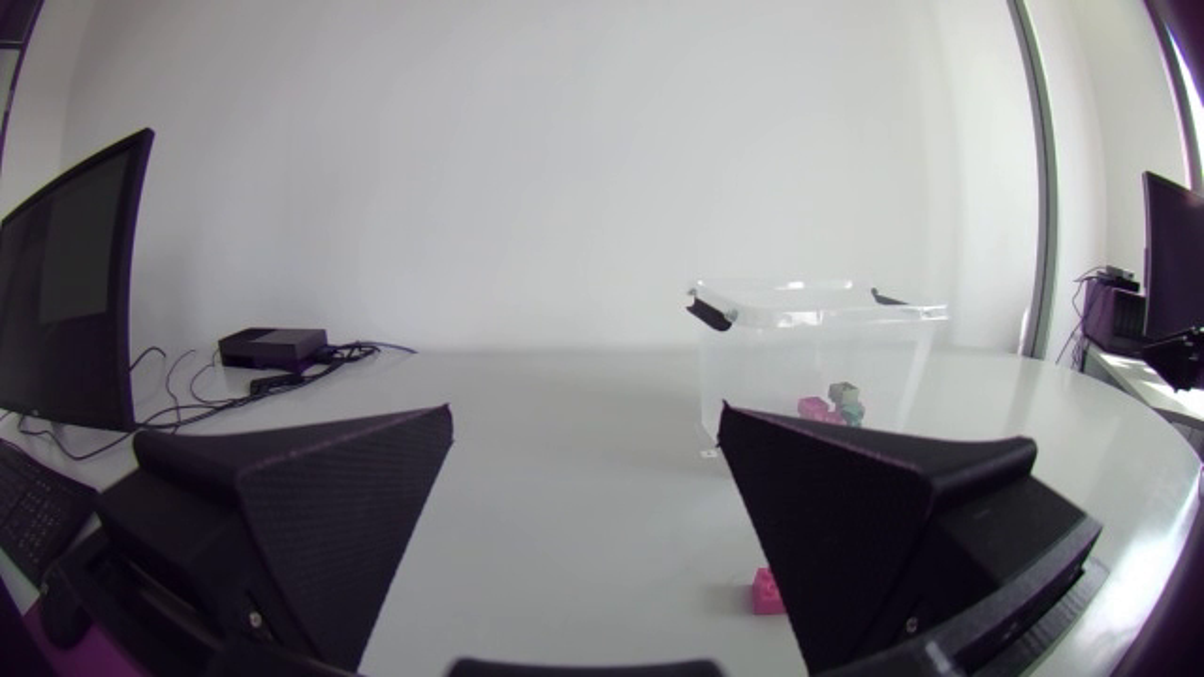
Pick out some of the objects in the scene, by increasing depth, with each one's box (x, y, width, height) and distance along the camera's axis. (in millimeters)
pink block: [751, 568, 33, 47], 212 mm
clear plastic bin: [689, 280, 259, 158], 342 mm
pink block: [798, 397, 32, 24], 370 mm
small black box: [218, 327, 109, 45], 649 mm
black cable: [139, 342, 241, 89], 746 mm

